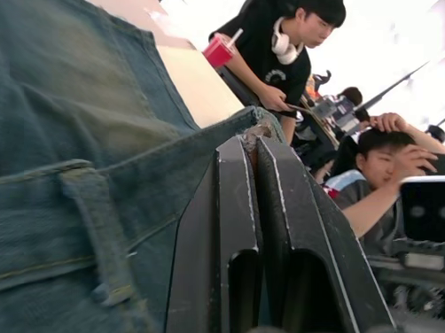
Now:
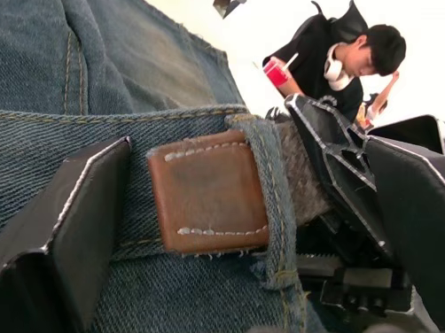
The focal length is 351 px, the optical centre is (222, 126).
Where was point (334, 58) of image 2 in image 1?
[281, 31]
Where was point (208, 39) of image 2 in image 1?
[132, 20]
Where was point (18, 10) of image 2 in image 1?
out of view
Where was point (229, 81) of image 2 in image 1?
[156, 65]
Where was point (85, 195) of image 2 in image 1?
on the gripper
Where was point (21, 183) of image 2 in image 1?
out of view
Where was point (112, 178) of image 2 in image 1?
on the gripper
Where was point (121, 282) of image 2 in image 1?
out of view
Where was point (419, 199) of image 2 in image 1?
on the gripper
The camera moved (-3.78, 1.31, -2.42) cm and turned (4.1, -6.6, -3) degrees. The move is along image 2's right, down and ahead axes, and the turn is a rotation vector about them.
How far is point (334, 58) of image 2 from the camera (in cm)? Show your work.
Same point in image 1: (281, 31)
Lens distortion: small
Corrected for the turn = (281, 31) rotated by (-4.1, 6.6, 3) degrees = (327, 60)
Shift in x = 327 - 334 = -7 px, too small to triangulate
Depth by eye ≈ 139.4 cm
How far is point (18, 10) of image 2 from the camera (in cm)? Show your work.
Same point in image 1: out of view, so can't triangulate
Depth by eye ≈ 18.2 cm
